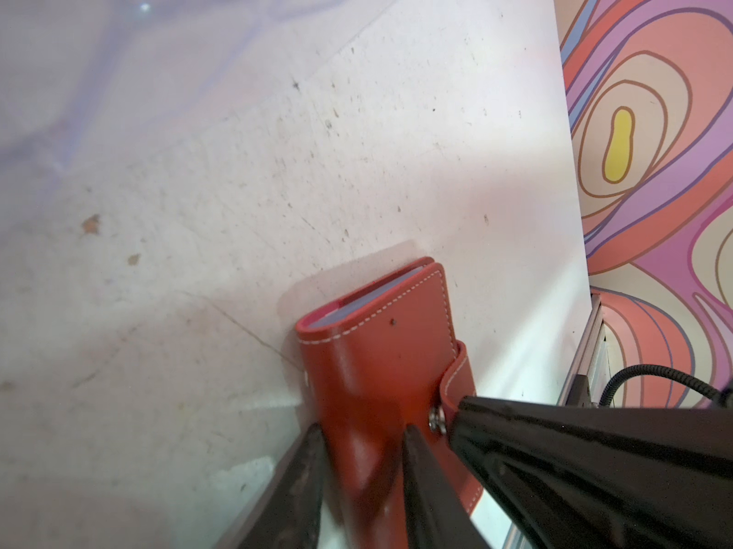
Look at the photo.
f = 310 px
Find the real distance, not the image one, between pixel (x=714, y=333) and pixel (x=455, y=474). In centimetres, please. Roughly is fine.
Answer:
They're about 55cm apart.
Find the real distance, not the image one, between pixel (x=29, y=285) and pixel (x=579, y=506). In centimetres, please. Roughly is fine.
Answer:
They're about 15cm apart.
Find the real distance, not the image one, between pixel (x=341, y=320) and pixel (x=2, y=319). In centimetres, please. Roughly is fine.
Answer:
They're about 7cm apart.
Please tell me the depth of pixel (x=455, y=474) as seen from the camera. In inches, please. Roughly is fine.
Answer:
5in.
